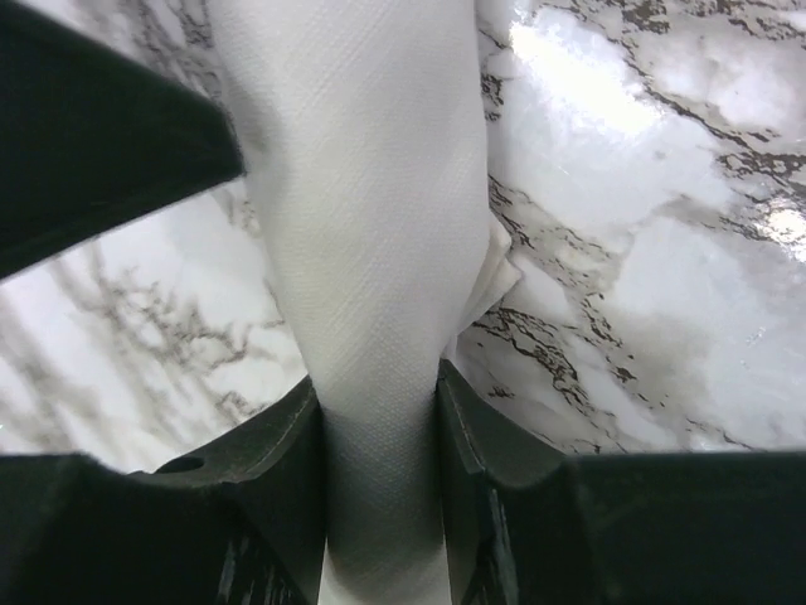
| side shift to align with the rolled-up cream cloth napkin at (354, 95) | left: 0.004 m |
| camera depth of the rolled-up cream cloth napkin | 0.097 m |
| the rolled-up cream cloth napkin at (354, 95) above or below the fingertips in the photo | above |
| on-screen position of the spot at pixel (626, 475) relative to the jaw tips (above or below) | below |
